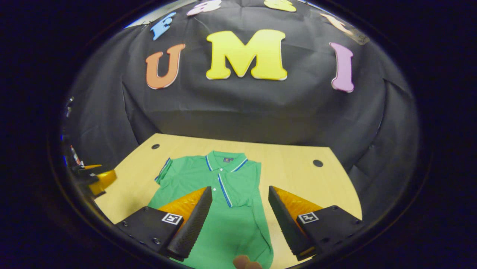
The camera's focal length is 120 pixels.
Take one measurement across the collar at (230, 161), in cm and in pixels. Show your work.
Actual size ≈ 16.7 cm
Opposite edges: (206, 160), (245, 162)
Size in pixels = sqrt((245 - 206)^2 + (162 - 160)^2) = 39 px
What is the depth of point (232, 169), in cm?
44.8
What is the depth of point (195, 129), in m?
0.62
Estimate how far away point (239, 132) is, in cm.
60.1
